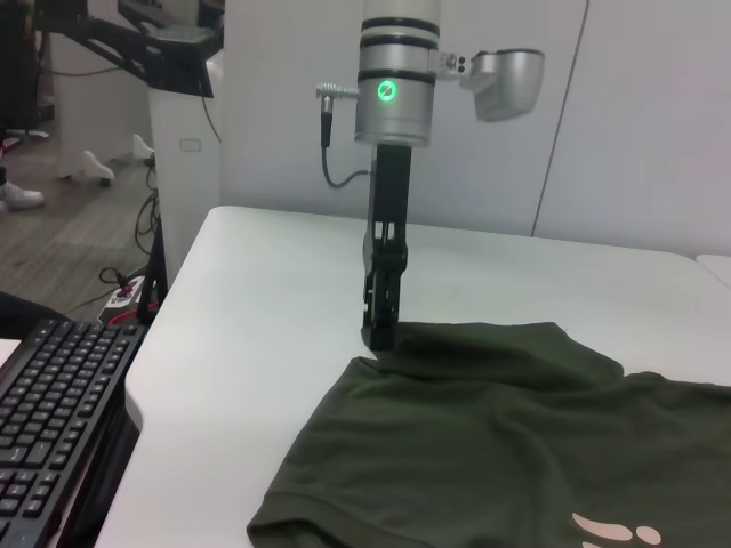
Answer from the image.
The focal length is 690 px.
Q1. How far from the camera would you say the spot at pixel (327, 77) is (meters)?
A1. Somewhere near 0.762 meters.

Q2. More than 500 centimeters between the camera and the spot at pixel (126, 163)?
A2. No

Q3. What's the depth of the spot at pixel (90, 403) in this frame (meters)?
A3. Depth: 0.702 meters.

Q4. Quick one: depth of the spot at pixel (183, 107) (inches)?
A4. Its depth is about 62.1 inches.

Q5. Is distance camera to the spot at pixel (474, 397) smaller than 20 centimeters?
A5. No

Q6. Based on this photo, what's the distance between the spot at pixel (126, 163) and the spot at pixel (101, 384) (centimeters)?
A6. I'd say 268.2 centimeters.

